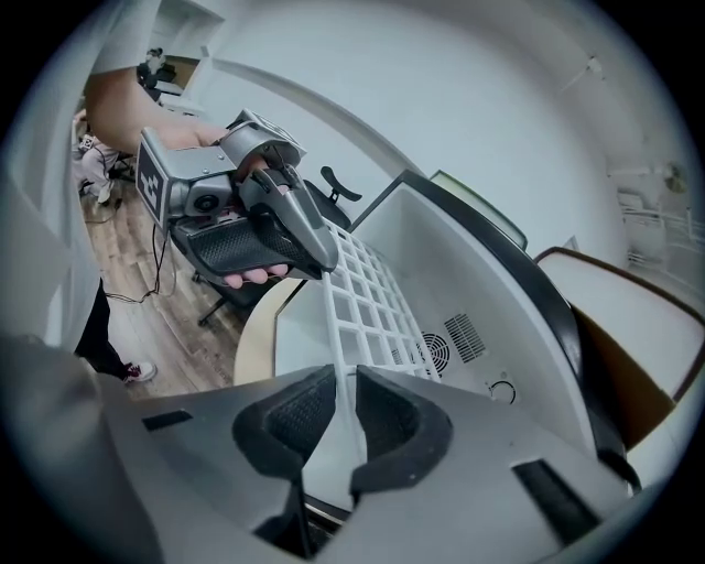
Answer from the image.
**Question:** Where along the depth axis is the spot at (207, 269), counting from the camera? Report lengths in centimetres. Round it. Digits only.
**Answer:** 10

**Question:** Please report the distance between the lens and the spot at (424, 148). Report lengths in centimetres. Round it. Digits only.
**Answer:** 87

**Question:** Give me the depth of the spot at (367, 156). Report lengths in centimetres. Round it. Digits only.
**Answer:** 107

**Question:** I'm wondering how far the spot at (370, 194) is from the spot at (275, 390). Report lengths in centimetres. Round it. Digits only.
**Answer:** 136

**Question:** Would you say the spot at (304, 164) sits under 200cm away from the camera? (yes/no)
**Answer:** yes

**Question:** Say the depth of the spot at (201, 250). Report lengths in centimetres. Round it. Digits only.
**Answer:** 10

